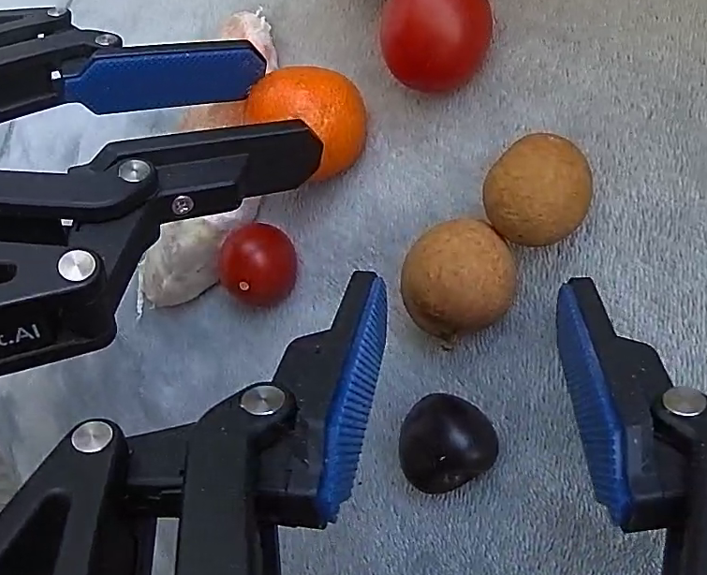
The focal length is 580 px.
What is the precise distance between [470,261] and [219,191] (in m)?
0.06

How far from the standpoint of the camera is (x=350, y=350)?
0.10 metres

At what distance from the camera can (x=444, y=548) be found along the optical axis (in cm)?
13.9

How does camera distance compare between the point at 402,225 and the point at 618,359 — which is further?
the point at 402,225

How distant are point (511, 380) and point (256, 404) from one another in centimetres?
7.1

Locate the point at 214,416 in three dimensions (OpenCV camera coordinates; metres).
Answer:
(-0.021, 0.020, 0.083)

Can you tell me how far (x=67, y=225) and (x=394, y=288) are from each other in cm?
8.5

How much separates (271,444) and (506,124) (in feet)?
0.33

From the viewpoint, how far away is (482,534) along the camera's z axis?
134 millimetres

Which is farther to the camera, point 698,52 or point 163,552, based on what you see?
point 163,552

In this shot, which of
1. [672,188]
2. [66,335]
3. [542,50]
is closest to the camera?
[66,335]

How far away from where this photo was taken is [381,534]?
149 millimetres

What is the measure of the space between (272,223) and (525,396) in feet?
0.31

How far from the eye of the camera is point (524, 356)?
133mm

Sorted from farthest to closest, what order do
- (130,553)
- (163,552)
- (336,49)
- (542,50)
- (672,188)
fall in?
1. (163,552)
2. (336,49)
3. (542,50)
4. (672,188)
5. (130,553)

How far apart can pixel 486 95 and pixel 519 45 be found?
17 millimetres

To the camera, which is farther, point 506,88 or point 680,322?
point 506,88

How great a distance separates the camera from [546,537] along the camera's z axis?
0.411ft

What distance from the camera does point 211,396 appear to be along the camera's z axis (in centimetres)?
18.8

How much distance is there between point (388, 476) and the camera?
15.0 centimetres

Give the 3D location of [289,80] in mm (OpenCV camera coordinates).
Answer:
(-19, -56, 151)

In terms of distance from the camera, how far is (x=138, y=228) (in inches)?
4.23

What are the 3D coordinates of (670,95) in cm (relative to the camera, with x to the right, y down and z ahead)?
(7.4, -4.3, 11.5)
